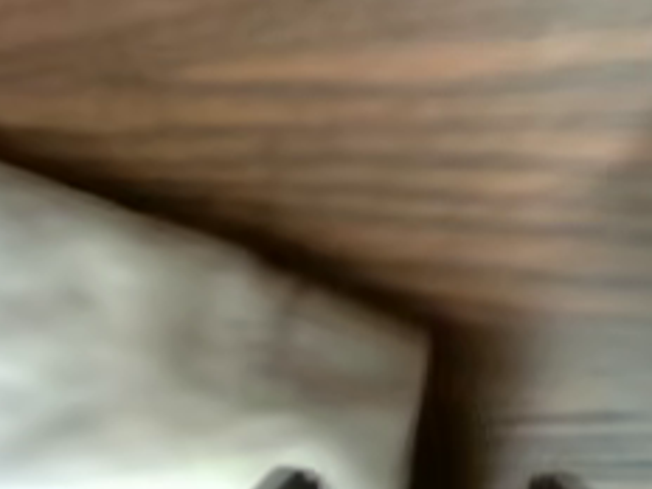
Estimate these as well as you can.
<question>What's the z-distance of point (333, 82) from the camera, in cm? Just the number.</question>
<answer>17.5</answer>
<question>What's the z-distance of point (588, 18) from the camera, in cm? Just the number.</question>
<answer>14.7</answer>
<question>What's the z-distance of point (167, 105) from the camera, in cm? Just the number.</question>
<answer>19.6</answer>
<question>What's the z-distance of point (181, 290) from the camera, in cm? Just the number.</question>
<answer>18.9</answer>
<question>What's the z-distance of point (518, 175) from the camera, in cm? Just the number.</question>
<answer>16.4</answer>
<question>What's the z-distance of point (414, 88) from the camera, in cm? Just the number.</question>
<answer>16.7</answer>
